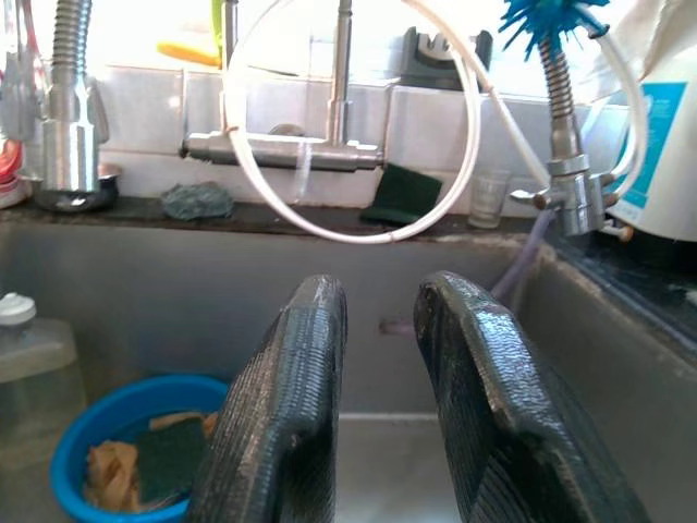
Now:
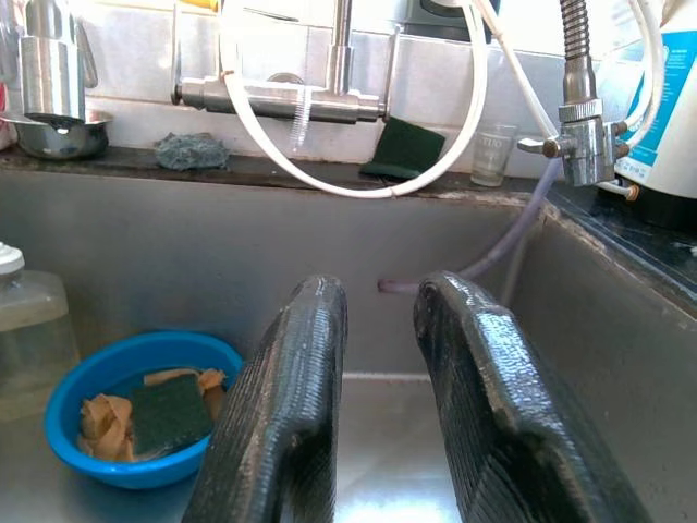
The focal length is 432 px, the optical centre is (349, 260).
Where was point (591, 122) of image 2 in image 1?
[579, 176]
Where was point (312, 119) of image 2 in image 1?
[312, 169]
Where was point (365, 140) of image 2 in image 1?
[364, 186]
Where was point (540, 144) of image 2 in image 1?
[531, 196]
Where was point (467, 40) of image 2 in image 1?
[460, 90]
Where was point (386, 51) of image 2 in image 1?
[383, 103]
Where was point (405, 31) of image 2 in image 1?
[401, 82]
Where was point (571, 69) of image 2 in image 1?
[557, 127]
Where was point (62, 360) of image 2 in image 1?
[70, 406]
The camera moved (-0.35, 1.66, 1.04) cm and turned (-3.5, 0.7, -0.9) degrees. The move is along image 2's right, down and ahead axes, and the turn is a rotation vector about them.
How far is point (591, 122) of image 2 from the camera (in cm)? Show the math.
Same point in image 1: (579, 176)
Lens distortion: small
Corrected for the turn = (579, 176) rotated by (3.5, -0.7, 0.9) degrees = (577, 153)
Parallax in y = 153 - 122 = 31 px
Pixels from centre = 153 - 260 = -107 px
Depth = (focal length * move down - pixels from centre * move ahead) / parallax = (432 * 1.66 - (-107) * 1.04) / 31 = (717.12 - (-111.28)) / 31 = 828.4 / 31 = 26.7 cm
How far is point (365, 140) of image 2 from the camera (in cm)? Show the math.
Same point in image 1: (364, 186)
Lens distortion: small
Corrected for the turn = (364, 186) rotated by (3.5, -0.7, 0.9) degrees = (360, 159)
Parallax in y = 159 - 140 = 19 px
Pixels from centre = 159 - 260 = -101 px
Depth = (focal length * move down - pixels from centre * move ahead) / parallax = (432 * 1.66 - (-101) * 1.04) / 19 = (717.12 - (-105.04)) / 19 = 822.16 / 19 = 43.3 cm
